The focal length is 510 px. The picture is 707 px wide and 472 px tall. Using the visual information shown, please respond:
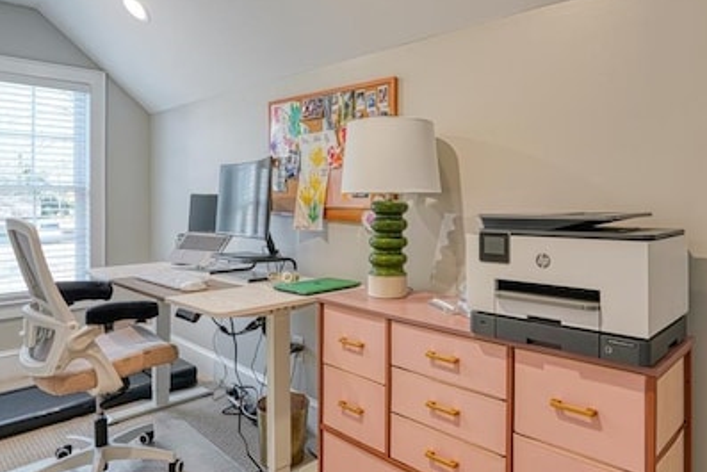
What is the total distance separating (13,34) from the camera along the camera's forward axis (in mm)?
3599

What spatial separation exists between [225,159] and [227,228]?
684 millimetres

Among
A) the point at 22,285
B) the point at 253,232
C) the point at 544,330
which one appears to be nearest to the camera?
the point at 544,330

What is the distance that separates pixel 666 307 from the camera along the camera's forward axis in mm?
1326

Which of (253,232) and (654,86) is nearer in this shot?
(654,86)

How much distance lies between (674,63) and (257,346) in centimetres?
259

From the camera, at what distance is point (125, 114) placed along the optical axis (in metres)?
4.18

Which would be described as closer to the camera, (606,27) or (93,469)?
(606,27)

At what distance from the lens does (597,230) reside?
1364 mm

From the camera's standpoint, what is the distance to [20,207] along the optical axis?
3.73 m

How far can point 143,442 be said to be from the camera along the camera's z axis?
2678mm

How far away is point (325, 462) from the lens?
2.08 meters

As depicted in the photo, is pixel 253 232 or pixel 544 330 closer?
pixel 544 330

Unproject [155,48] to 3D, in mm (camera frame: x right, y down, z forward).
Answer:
(-1324, -1263, 3405)

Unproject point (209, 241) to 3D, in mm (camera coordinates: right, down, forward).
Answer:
(-845, 21, 3065)

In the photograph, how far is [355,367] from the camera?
195cm

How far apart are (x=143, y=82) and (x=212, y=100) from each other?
29.9 inches

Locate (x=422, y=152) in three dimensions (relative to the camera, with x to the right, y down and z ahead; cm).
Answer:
(27, -33, 198)

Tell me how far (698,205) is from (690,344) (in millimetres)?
411

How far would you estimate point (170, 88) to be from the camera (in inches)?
147

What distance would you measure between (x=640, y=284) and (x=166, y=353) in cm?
196

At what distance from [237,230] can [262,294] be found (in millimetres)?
761

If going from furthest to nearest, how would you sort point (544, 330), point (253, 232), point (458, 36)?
1. point (253, 232)
2. point (458, 36)
3. point (544, 330)
